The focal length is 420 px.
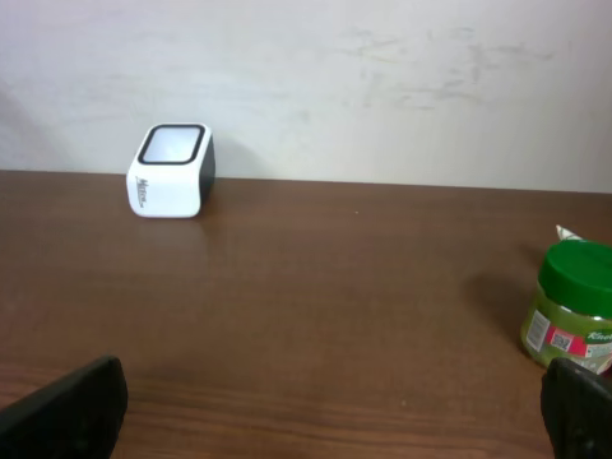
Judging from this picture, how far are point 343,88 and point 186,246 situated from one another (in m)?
0.30

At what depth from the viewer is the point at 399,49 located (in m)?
0.54

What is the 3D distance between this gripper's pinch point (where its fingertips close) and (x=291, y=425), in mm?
205

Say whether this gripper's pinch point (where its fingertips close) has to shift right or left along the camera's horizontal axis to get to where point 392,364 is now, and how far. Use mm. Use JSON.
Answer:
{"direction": "right", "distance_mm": 62}

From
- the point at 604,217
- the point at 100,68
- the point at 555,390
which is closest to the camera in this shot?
the point at 555,390

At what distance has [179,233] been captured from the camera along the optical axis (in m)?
0.50

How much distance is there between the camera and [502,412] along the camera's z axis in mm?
277

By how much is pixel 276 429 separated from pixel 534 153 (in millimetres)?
518

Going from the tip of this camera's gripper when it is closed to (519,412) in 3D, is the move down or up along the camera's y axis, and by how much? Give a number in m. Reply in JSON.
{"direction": "down", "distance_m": 0.092}

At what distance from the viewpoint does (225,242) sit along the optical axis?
48.1cm

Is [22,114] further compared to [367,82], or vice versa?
[22,114]

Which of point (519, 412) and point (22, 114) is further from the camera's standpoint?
point (22, 114)

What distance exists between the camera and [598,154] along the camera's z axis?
0.56 meters

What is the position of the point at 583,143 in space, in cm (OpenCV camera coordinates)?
(39.0, -12.1, 55.6)

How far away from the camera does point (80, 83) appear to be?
0.61m

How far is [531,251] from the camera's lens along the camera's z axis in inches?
17.76

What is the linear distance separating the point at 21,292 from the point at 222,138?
328 mm

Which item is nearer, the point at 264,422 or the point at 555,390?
the point at 555,390

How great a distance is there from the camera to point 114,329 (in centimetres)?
36.1

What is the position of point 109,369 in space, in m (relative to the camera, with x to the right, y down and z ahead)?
(-0.043, 0.030, 0.092)

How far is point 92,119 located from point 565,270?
0.65 m

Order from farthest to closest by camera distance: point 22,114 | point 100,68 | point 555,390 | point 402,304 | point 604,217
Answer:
point 22,114 → point 100,68 → point 604,217 → point 402,304 → point 555,390

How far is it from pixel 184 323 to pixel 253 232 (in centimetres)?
16.1

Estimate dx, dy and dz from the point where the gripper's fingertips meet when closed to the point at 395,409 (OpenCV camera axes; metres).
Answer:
(0.057, 0.090, 0.187)

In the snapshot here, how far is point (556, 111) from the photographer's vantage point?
542 millimetres

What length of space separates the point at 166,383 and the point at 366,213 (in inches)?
12.68

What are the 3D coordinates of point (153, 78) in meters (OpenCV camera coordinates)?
(-0.216, -0.215, 0.597)
